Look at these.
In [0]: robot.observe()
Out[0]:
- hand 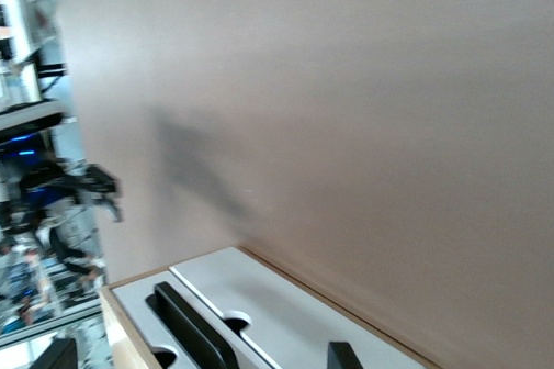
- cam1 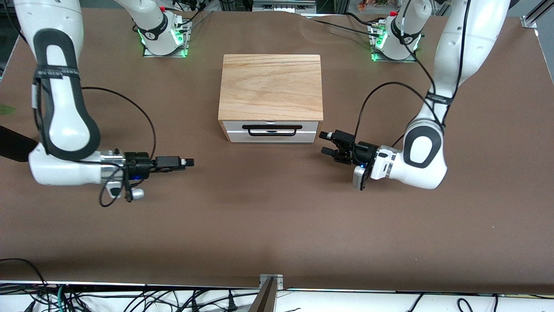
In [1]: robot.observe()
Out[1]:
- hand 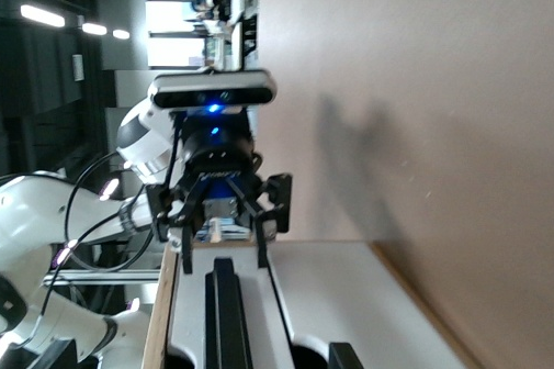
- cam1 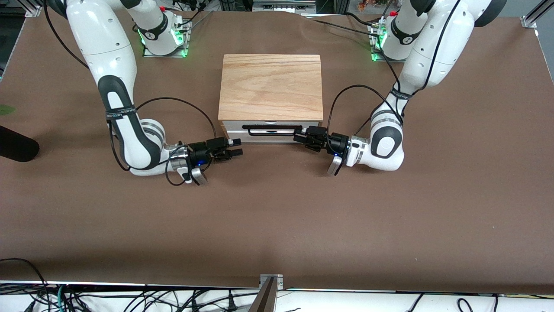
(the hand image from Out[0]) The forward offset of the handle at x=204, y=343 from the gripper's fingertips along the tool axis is 21.1 cm.
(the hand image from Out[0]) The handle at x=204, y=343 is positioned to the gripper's left.
